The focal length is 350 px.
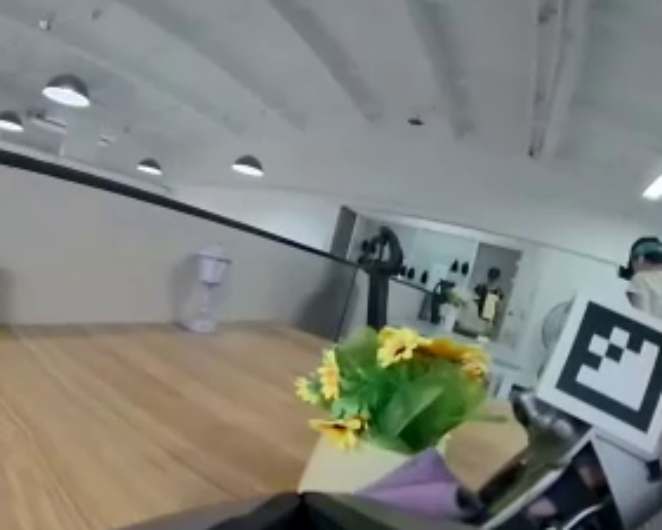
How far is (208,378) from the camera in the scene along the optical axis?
0.461 m

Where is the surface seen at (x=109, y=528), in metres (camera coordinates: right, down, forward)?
(-0.135, 0.159, 0.154)

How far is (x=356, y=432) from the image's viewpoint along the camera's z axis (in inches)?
9.13

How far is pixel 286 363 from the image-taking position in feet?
2.084

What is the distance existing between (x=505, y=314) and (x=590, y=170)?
235.6 centimetres

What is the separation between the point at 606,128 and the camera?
138.70 inches

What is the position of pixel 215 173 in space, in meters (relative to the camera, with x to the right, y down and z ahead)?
(-2.126, -1.762, 6.408)

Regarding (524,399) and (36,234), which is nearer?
(524,399)

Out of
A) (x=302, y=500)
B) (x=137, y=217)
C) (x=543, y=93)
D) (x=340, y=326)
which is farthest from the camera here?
(x=543, y=93)

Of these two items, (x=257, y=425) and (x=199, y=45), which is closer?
(x=257, y=425)

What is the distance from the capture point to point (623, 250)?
4.102 meters

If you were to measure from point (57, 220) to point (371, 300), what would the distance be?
0.956 meters

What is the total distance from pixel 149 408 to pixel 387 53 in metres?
4.488

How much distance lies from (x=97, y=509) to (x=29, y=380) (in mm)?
215

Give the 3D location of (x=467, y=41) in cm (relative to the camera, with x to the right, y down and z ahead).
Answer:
(139.7, -229.0, 329.8)

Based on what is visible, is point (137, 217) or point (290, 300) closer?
point (137, 217)

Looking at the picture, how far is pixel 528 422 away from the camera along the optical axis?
18.9 cm

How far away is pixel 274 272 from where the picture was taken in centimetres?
101.7

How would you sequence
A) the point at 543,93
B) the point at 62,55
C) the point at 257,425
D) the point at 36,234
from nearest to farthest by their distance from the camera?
1. the point at 257,425
2. the point at 36,234
3. the point at 543,93
4. the point at 62,55

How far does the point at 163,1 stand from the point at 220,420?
15.055ft

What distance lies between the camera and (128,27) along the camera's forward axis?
3580 mm

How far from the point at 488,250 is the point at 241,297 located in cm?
509.3

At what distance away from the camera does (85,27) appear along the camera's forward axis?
3.393m
